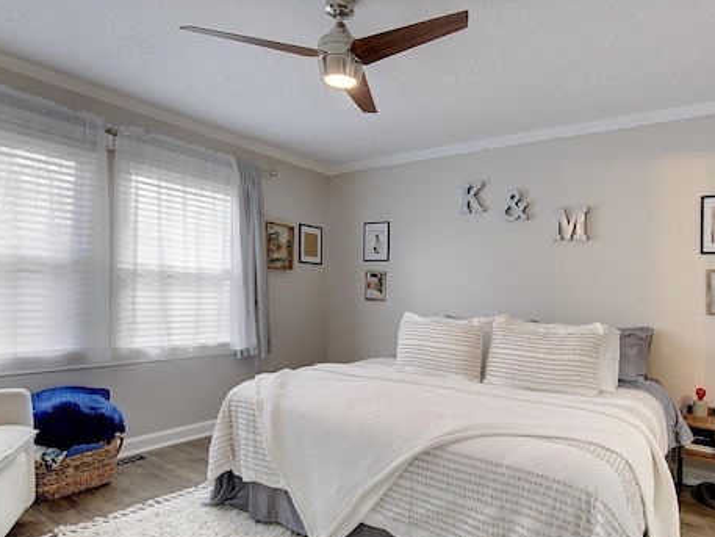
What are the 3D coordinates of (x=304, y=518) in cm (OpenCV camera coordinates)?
(-23, 111, 208)

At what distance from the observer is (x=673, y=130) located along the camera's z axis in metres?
3.03

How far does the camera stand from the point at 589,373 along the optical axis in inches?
97.7

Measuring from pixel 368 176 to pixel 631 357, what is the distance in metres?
2.83

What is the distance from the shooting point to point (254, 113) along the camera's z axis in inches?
137

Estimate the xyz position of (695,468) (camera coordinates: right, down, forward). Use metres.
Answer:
(2.17, 1.28, 2.83)

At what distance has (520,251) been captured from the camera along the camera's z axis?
3.65 meters

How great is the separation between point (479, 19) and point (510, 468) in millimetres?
1934

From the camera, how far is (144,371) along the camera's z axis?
350 centimetres

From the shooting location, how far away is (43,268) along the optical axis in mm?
2966

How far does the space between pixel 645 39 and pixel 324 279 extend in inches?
134

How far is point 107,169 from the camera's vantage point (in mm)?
3270

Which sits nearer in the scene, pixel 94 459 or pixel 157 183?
pixel 94 459

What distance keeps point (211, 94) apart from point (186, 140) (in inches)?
27.5

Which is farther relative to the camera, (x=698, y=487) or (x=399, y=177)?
(x=399, y=177)

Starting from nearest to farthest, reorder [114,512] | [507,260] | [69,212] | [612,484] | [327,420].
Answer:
1. [612,484]
2. [327,420]
3. [114,512]
4. [69,212]
5. [507,260]

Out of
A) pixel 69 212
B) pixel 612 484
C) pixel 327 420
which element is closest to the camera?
pixel 612 484

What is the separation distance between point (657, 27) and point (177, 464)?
374cm

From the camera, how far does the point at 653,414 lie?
225cm

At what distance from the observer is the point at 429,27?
177cm

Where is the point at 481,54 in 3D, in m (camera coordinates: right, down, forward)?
(0.66, -1.13, 2.47)

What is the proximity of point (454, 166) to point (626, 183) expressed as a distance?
1384 mm

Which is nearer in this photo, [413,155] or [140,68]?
[140,68]
